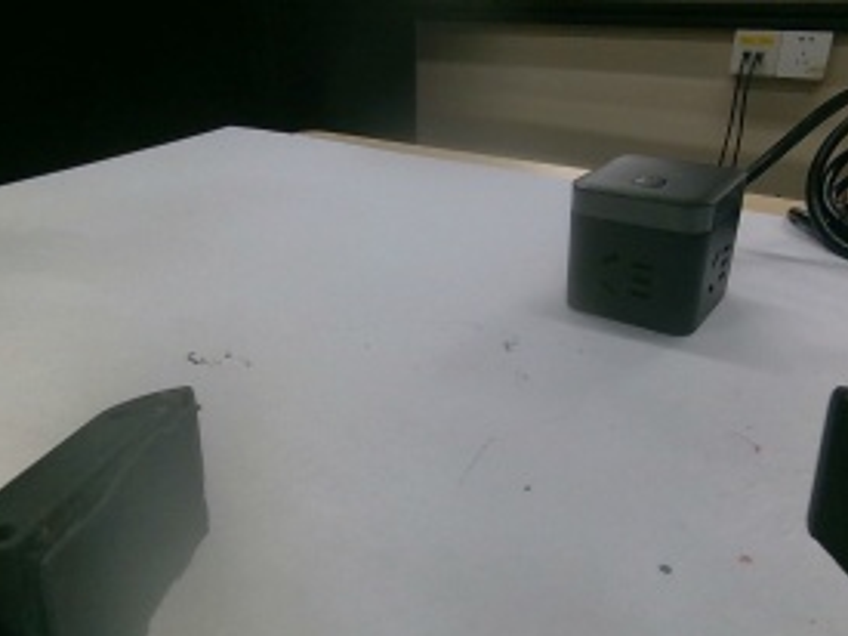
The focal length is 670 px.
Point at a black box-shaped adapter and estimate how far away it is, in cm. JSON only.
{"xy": [658, 208], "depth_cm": 25.8}
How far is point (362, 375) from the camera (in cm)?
26.4
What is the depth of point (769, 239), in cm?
36.7
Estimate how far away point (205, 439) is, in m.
0.233
